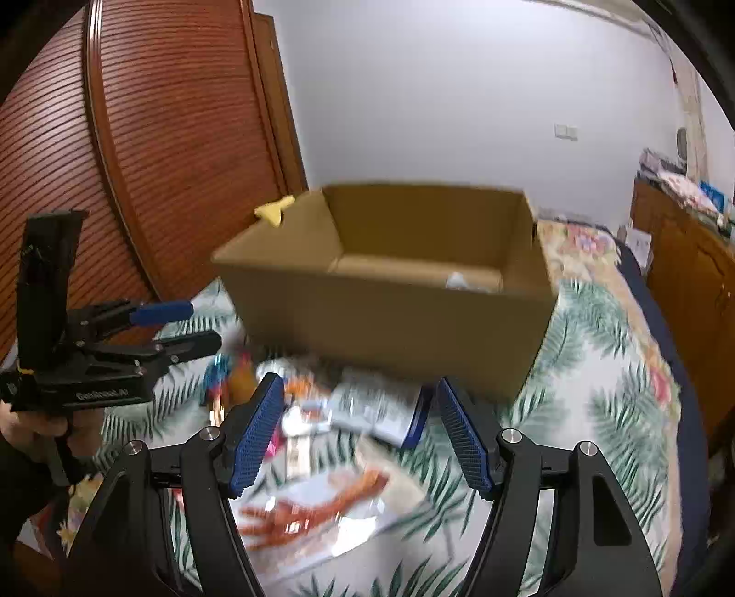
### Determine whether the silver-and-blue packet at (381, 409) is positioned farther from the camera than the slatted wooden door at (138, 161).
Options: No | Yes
No

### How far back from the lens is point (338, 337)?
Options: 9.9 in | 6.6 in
9.9 in

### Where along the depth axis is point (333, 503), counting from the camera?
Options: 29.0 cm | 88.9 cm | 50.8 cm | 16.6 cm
16.6 cm

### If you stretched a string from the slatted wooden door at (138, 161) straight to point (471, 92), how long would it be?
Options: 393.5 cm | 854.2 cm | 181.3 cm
181.3 cm

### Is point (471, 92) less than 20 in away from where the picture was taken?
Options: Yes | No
No

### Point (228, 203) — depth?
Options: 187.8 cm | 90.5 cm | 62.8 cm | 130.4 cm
90.5 cm

